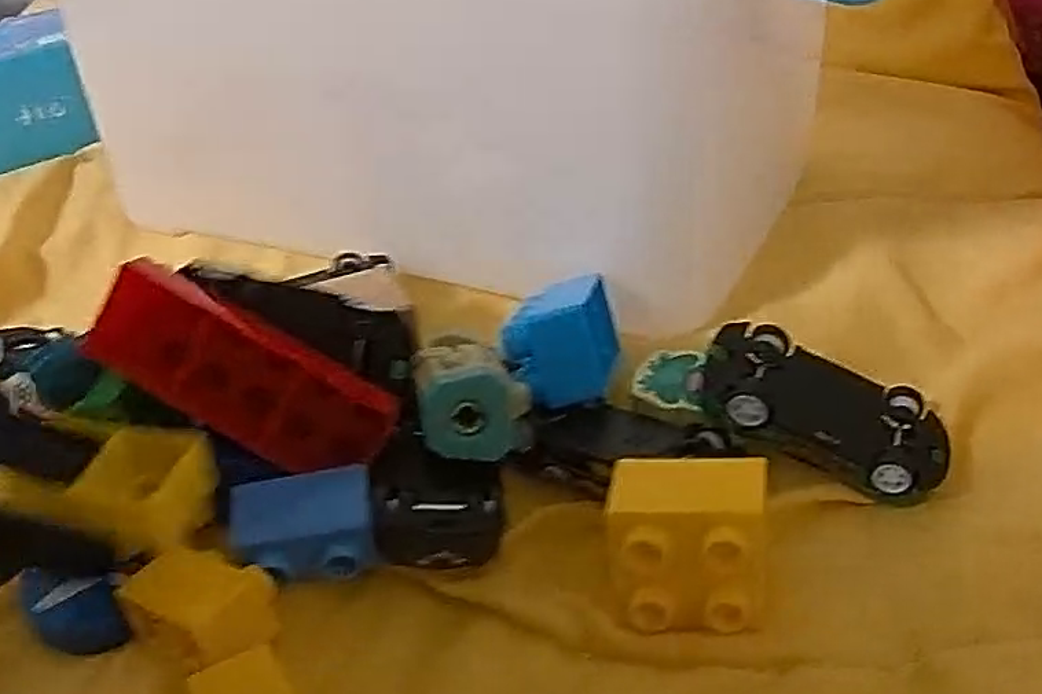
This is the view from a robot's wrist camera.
A gripper closing on the square yellow brick needs an opening of about 3.3 centimetres.
Between the square yellow brick and the white bin, the object deeper in the scene is the white bin.
The vector from the square yellow brick at column 685, row 540 to the white bin at column 447, row 33 has a length of 14.9 centimetres.
